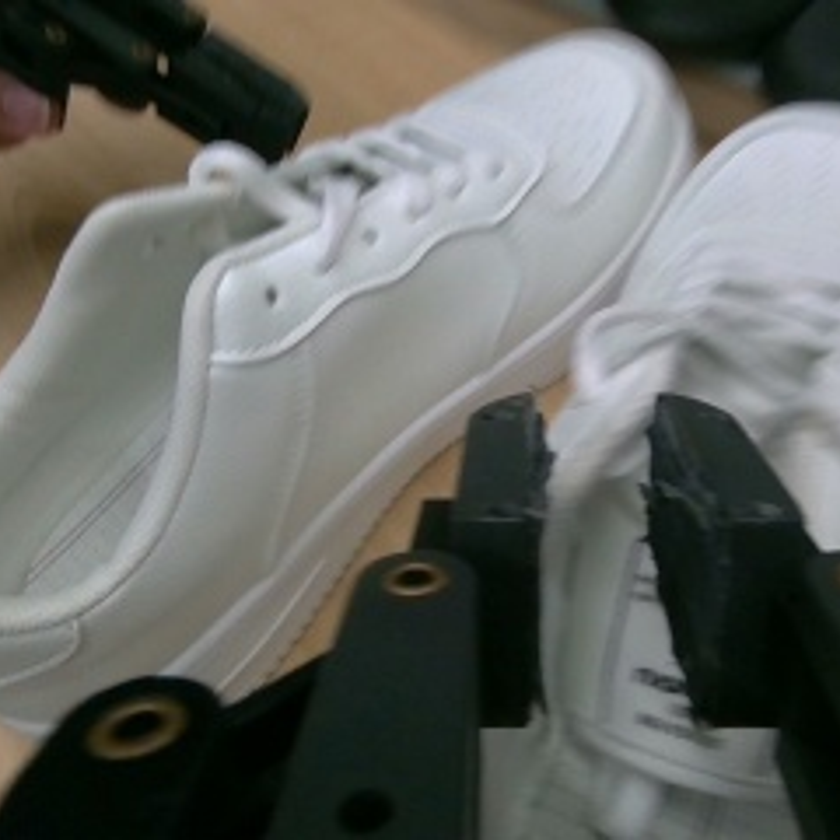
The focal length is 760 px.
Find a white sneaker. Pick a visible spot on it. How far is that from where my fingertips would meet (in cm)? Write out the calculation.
Where the fingertips would meet: pixel (593, 463), depth ≈ 11.2 cm
White sneaker: pixel (302, 306), depth ≈ 16.8 cm
Ahead = object depth - fingertip depth = 16.8 - 11.2 = 5.6 cm
Right of the fingertips ≈ -6.0 cm
Down from the fingertips ≈ -3.2 cm
Distance = √(ahead² + right² + down²) = √(5.6² + (-6.0)² + (-3.2)²) = 8.8 cm
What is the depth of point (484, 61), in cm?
35.3
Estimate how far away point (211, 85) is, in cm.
24.5
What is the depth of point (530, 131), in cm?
22.6
